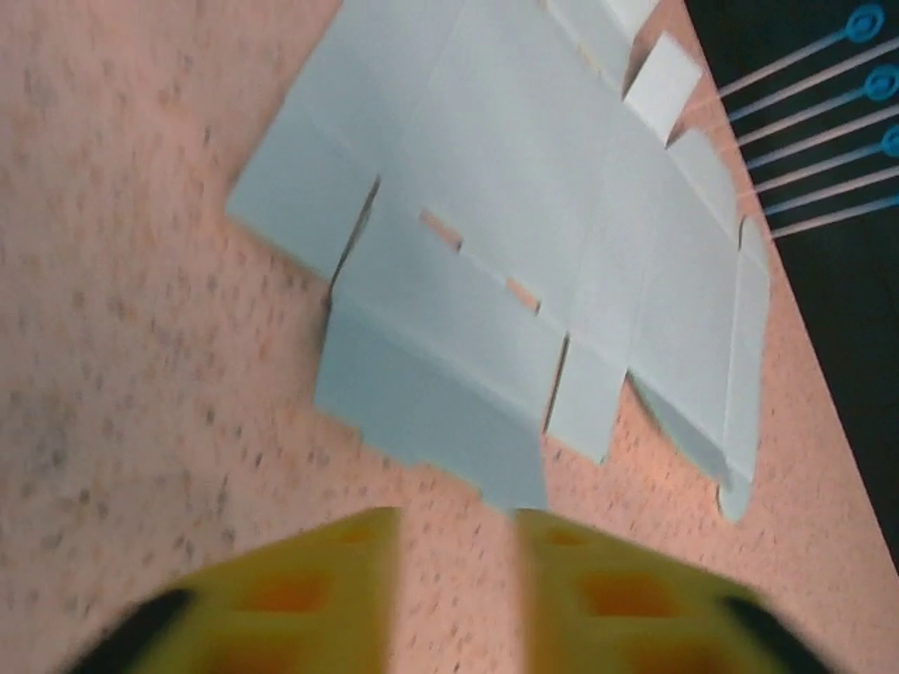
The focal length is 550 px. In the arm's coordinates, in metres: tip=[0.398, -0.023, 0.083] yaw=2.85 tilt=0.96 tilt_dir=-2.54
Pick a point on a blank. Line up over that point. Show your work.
Blank: at (535, 239)
Going straight down, the gripper lands at: (279, 507)
Gap right in the image ≈ 0.101 m
Gap up in the image ≈ 0.102 m
Image right, in the arm's axes = (cos(yaw), sin(yaw)) = (cos(2.85), sin(2.85)) = (-0.958, 0.287)
Image up, in the arm's axes = (-sin(yaw), cos(yaw)) = (-0.287, -0.958)
Move = gap right * image right + gap up * image up = 0.101 * (-0.958, 0.287) + 0.102 * (-0.287, -0.958) = (-0.126, -0.069) m
New position = tip + move = (0.398, -0.023) + (-0.126, -0.069) = (0.272, -0.092) m
Length of the move = sqrt((-0.126)^2 + (-0.069)^2) = 0.144 m
Lined up before moving (within 0.02 m)? 0.144 >= 0.02, so no
